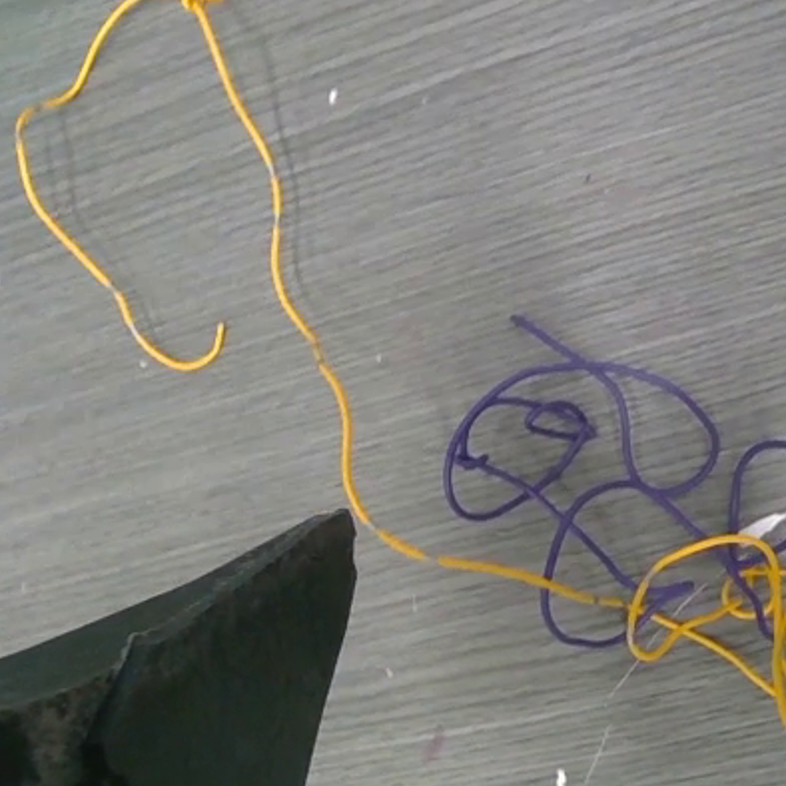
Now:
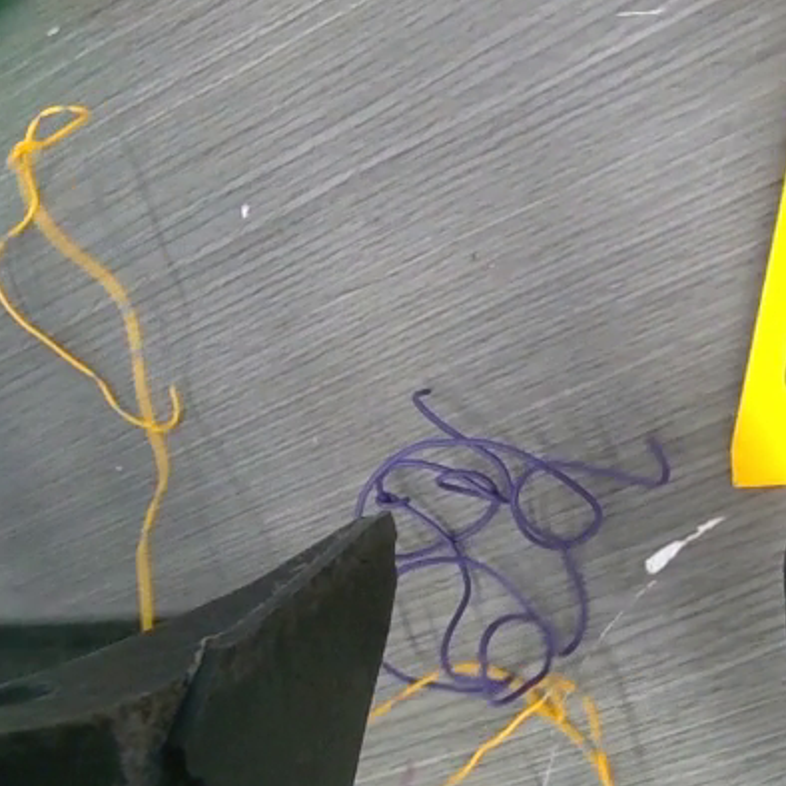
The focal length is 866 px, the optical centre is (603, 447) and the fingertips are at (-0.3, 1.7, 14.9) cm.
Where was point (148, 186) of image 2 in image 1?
[226, 55]
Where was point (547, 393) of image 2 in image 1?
[652, 337]
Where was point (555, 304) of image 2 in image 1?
[673, 240]
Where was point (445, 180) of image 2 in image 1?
[566, 92]
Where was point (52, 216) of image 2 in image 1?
[105, 75]
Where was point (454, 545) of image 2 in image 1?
[528, 491]
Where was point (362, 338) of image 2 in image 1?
[448, 251]
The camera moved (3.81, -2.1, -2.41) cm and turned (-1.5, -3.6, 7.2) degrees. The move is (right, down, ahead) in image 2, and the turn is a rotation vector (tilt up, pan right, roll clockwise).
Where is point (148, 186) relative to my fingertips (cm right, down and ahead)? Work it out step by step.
Same point in image 1: (226, 55)
Lens distortion: small
With the camera's turn undone = (226, 55) rotated by (1.5, 3.6, -7.2) degrees = (239, 85)
Parallax in y = 85 - 186 = -101 px
Pixels from centre = 85 - 447 = -362 px
Depth = (focal length * move down - pixels from centre * move ahead) / parallax = (866 * (-2.1) - (-362) * (-2.41)) / (-101) = (-1818.6 - 872.42) / (-101) = -2691.02 / (-101) = 26.6 cm
Right of the camera = (x - centre x) * depth / focal length = (148 - 603) * 26.6 / 866 = -14.0 cm
Down from the camera = (y - centre y) * depth / focal length = (186 - 447) * 26.6 / 866 = -8.0 cm
Offset = (right, down, depth) - fingertips = (-14.0, -8.0, 26.6) - (-0.3, 1.7, 14.9) = (-13.7, -9.7, 11.7) cm
If I closed now, would that point be between the fingertips? no
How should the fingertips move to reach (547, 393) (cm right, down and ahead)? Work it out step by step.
Same point in image 1: (652, 337)
Lens distortion: small
With the camera's turn undone = (652, 337) rotated by (1.5, 3.6, -7.2) degrees = (691, 305)
Parallax in x = 691 - 547 = 144 px
Pixels from centre = 691 - 603 = 88 px
Depth = (focal length * move right - pixels from centre * move ahead) / parallax = (866 * 3.81 - 88 * (-2.41)) / 144 = (3299.46 - (-212.08)) / 144 = 3511.54 / 144 = 24.4 cm
Right of the camera = (x - centre x) * depth / focal length = (547 - 603) * 24.4 / 866 = -1.6 cm
Down from the camera = (y - centre y) * depth / focal length = (393 - 447) * 24.4 / 866 = -1.5 cm
Offset = (right, down, depth) - fingertips = (-1.6, -1.5, 24.4) - (-0.3, 1.7, 14.9) = (-1.3, -3.2, 9.5) cm
If I closed now, would that point be between the fingertips? no
